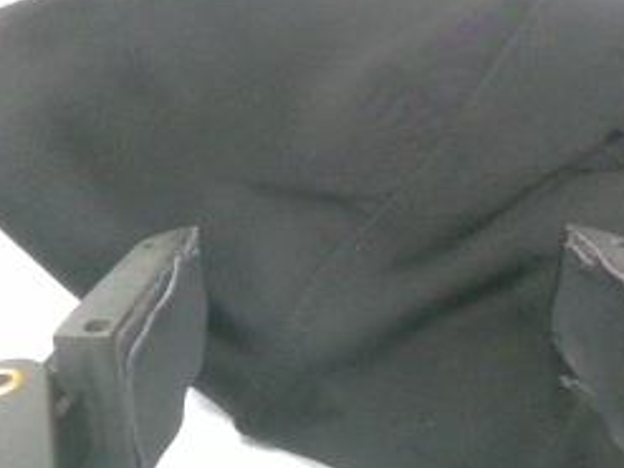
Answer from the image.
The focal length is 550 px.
The picture puts the spot at [3, 1] at a depth of 17.5 cm.
Seen from the camera, the spot at [140, 388] lies at a depth of 7.4 cm.
Looking through the camera, the spot at [162, 31] is about 17.4 cm away.
Along the camera's viewing axis, the spot at [344, 198] is 17.2 cm out.
